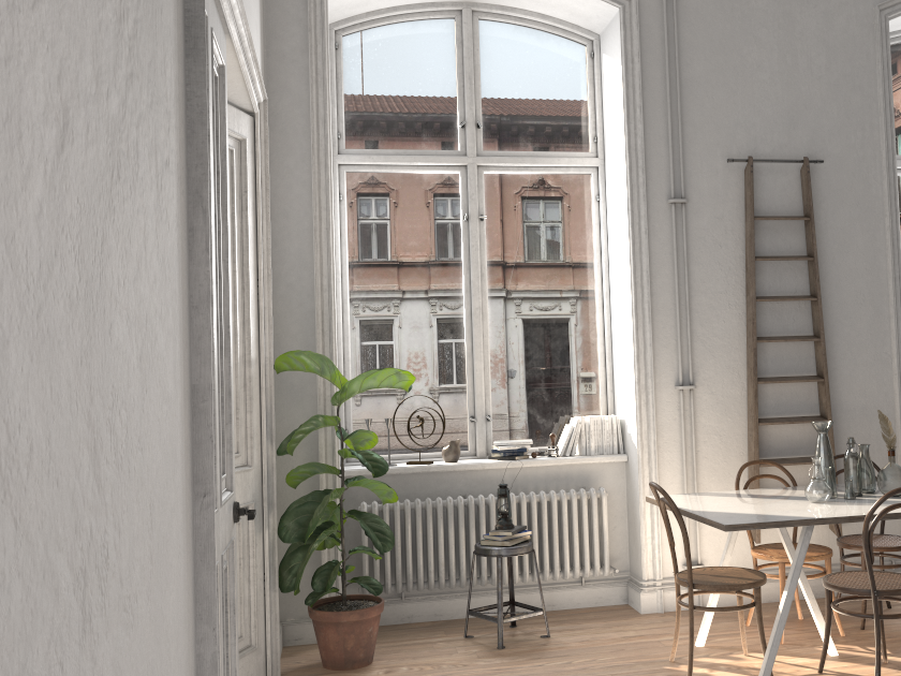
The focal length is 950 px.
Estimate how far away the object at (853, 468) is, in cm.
491.4
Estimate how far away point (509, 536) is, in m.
5.399
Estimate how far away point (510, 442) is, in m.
6.000
